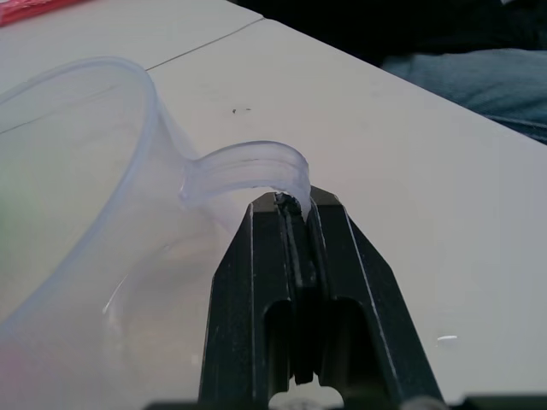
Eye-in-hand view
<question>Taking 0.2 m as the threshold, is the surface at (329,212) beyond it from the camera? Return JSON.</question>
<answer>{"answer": false}</answer>
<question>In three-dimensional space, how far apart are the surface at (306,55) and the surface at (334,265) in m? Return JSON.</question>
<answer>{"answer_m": 0.300}</answer>
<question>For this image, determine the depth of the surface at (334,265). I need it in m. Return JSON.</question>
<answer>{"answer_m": 0.063}</answer>
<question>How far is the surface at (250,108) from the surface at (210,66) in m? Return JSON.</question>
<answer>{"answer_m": 0.091}</answer>
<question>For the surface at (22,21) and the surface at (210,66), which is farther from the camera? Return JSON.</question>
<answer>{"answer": "surface at (22,21)"}</answer>
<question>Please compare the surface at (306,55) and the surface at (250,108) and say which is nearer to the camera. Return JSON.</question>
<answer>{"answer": "surface at (250,108)"}</answer>
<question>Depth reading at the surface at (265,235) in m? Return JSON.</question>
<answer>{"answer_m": 0.068}</answer>
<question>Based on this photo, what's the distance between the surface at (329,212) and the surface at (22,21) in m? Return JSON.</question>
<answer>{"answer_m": 0.673}</answer>
